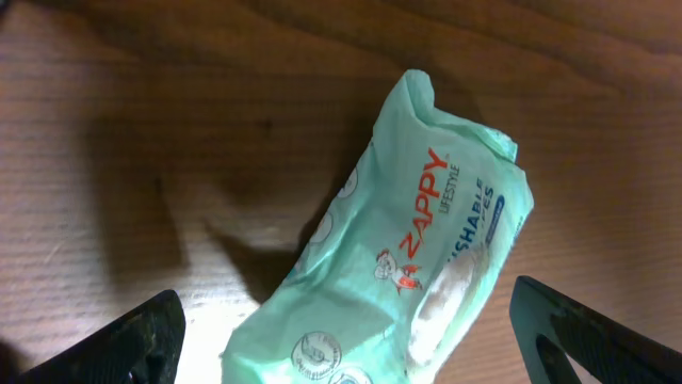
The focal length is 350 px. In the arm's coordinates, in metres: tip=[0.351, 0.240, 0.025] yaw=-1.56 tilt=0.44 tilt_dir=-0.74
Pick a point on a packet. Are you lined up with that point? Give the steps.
Packet: pixel (363, 321)
Going straight down, the gripper lands at: (334, 313)
Offset right in the image ~ 0.008 m
Offset up in the image ~ -0.002 m
Image right, in the arm's axes = (cos(yaw), sin(yaw)) = (cos(-1.56), sin(-1.56)) = (0.011, -1.000)
Image up, in the arm's axes = (-sin(yaw), cos(yaw)) = (1.000, 0.011)
Move = offset right * image right + offset up * image up = 0.008 * (0.011, -1.000) + (-0.002) * (1.000, 0.011) = (-0.002, -0.008) m
Target = tip + move = (0.351, 0.240) + (-0.002, -0.008) = (0.349, 0.232) m
Distance to move = sqrt((-0.002)**2 + (-0.008)**2) = 0.008 m
Lined up (within 0.02 m)? 0.008 < 0.02, so yes
